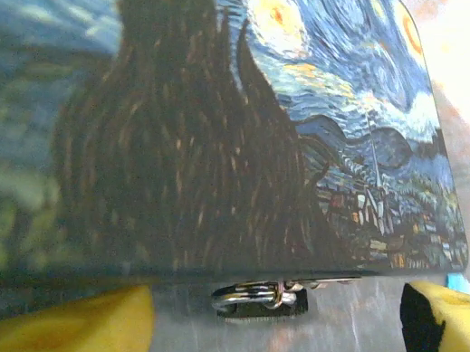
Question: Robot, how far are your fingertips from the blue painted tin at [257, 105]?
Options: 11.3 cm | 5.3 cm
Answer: 5.3 cm

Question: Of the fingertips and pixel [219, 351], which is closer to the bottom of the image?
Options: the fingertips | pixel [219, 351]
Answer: pixel [219, 351]

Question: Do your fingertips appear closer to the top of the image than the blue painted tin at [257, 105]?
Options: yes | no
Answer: no

